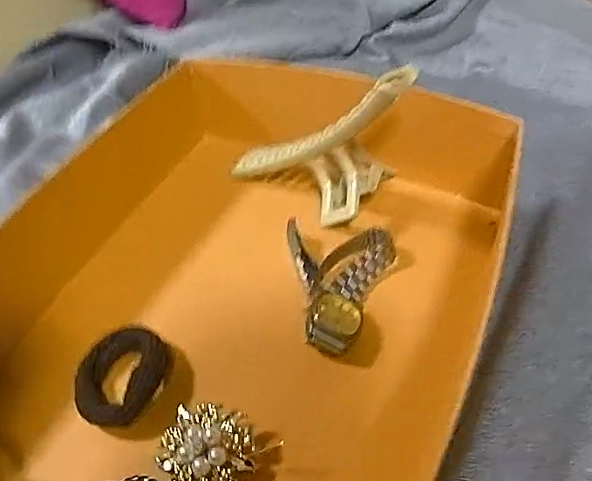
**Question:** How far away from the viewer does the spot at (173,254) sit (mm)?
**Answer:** 273mm.

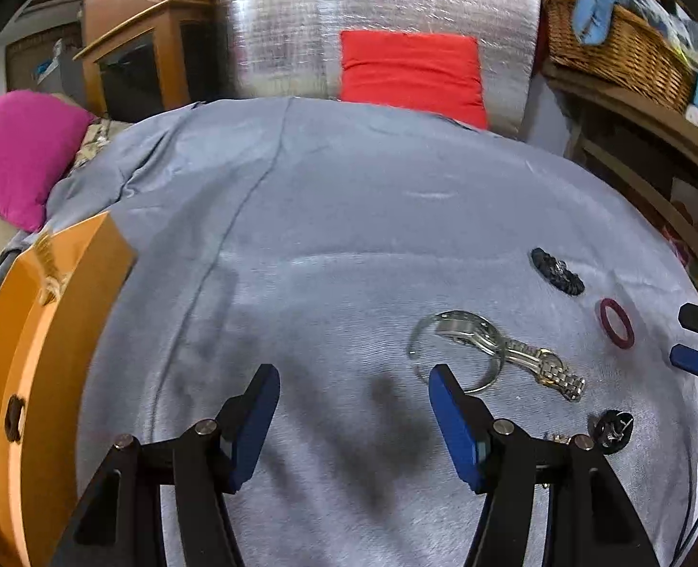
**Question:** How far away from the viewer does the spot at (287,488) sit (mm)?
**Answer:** 122mm.

